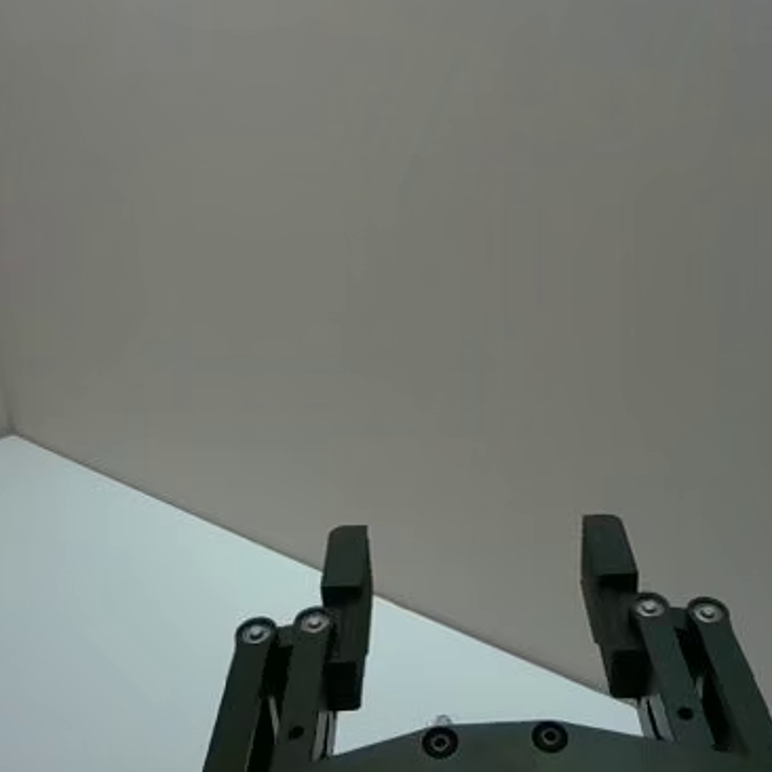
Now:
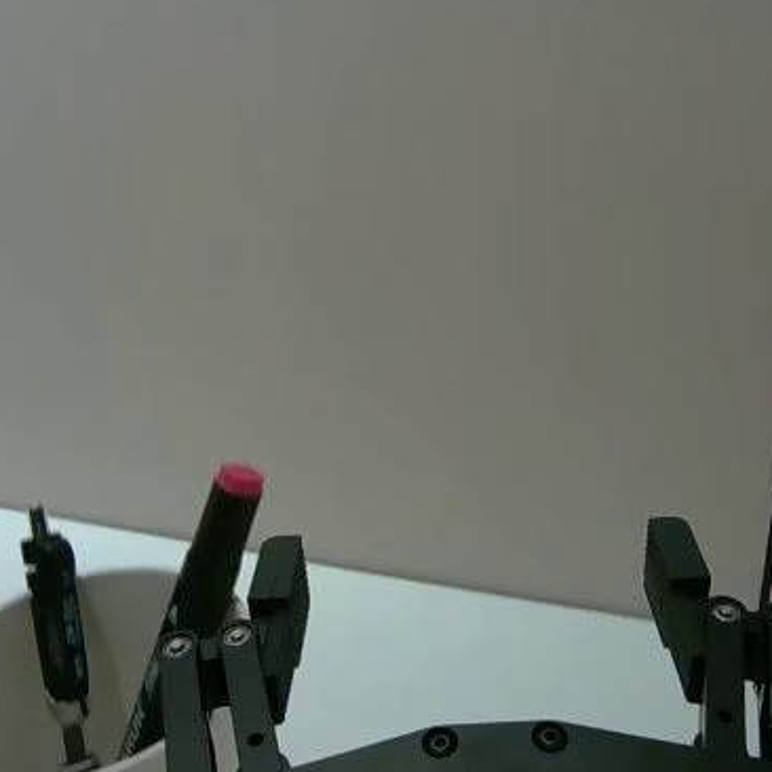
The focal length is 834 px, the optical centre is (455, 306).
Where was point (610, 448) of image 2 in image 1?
out of view
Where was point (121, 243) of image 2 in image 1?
[517, 348]
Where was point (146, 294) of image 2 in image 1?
[540, 404]
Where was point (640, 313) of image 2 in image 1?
out of view
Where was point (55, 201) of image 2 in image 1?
[453, 299]
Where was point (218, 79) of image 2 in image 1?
[639, 176]
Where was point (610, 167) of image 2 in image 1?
out of view
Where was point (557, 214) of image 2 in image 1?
out of view
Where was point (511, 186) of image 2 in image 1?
out of view
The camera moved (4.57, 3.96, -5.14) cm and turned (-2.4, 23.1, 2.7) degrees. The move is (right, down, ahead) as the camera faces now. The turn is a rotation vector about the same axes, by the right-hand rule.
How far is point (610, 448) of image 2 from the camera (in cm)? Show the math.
In image 1: out of view, so can't triangulate
Depth by eye ≈ 39.1 cm
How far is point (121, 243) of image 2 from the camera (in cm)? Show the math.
In image 1: (517, 348)
Lens distortion: small
With the camera's turn undone = (517, 348) rotated by (2.4, -23.1, -2.7) degrees = (172, 319)
Disparity in y = 319 - 243 = 76 px
Pixels from centre = 319 - 306 = 13 px
Depth = (focal length × move down - pixels from centre × move ahead) / disparity = (834 × 3.96 - 13 × (-5.14)) / 76 = (3302.64 - (-66.82)) / 76 = 3369.46 / 76 = 44.3 cm
